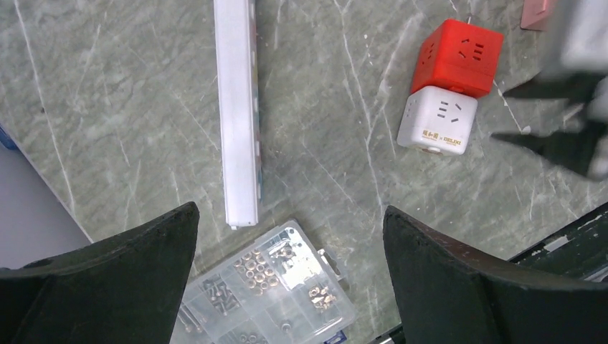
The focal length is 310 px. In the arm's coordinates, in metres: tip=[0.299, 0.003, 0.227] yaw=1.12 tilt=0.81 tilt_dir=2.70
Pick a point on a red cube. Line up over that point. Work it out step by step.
Red cube: pixel (457, 66)
Spot straight below the gripper: (300, 173)
Error right in the picture ≈ 0.148 m
Error up in the picture ≈ 0.108 m
Picture right, in the arm's axes = (cos(yaw), sin(yaw)) = (cos(1.12), sin(1.12)) = (0.436, 0.900)
Picture up, in the arm's axes = (-sin(yaw), cos(yaw)) = (-0.900, 0.436)
Move = error right × picture right + error up × picture up = 0.148 × (0.436, 0.900) + 0.108 × (-0.900, 0.436) = (-0.033, 0.180) m
Goal = tip + move = (0.299, 0.003) + (-0.033, 0.180) = (0.266, 0.183) m
Length of the move = √((-0.033)² + 0.180²) = 0.183 m
Already lined up (within 0.02 m)? 0.183 ≥ 0.02, so no
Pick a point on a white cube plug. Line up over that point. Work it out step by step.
White cube plug: pixel (439, 111)
Spot straight below the gripper: (300, 173)
Error right in the picture ≈ 0.135 m
Error up in the picture ≈ 0.066 m
Picture right, in the arm's axes = (cos(yaw), sin(yaw)) = (cos(1.12), sin(1.12)) = (0.436, 0.900)
Picture up, in the arm's axes = (-sin(yaw), cos(yaw)) = (-0.900, 0.436)
Move = error right × picture right + error up × picture up = 0.135 × (0.436, 0.900) + 0.066 × (-0.900, 0.436) = (-0.001, 0.150) m
Goal = tip + move = (0.299, 0.003) + (-0.001, 0.150) = (0.298, 0.153) m
Length of the move = √((-0.001)² + 0.150²) = 0.150 m
Already lined up (within 0.02 m)? 0.150 ≥ 0.02, so no
